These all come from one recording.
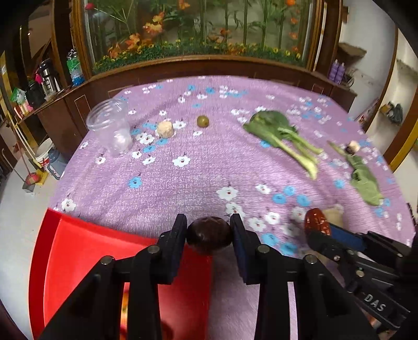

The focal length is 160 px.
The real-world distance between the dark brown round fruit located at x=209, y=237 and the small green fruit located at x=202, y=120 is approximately 0.243 meters.
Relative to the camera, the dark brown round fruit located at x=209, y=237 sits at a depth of 0.097 meters.
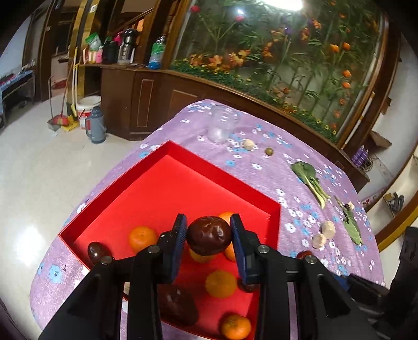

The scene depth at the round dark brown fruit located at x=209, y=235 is 0.099 meters.
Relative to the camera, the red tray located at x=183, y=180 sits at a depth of 0.266 meters.
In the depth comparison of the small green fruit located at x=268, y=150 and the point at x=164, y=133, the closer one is the point at x=164, y=133.
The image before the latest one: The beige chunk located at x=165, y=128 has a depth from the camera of 0.271 meters.
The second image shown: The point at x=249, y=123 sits 0.576 meters from the camera.
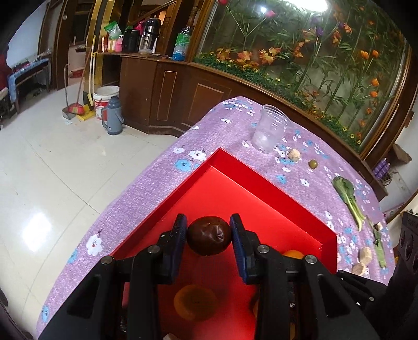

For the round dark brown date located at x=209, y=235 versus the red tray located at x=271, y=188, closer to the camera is the round dark brown date.
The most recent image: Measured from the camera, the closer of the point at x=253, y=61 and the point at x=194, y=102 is the point at x=253, y=61.
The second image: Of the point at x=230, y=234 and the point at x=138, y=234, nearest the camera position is the point at x=230, y=234.
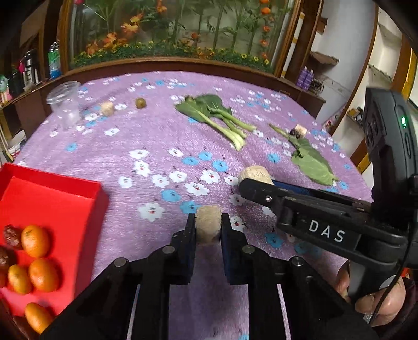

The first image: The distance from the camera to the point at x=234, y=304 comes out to 0.128 meters.
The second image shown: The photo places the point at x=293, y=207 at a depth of 0.320 meters.
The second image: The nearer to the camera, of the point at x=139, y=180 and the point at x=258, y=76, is the point at x=139, y=180.
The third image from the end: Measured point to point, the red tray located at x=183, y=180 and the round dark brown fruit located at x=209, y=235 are 0.175 meters apart.
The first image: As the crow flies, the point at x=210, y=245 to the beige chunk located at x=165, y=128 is 0.230 meters.
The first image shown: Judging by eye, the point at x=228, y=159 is 0.252 meters from the camera.
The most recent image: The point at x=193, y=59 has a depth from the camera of 0.937 meters.
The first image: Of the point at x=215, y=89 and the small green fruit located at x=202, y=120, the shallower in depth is the small green fruit located at x=202, y=120.
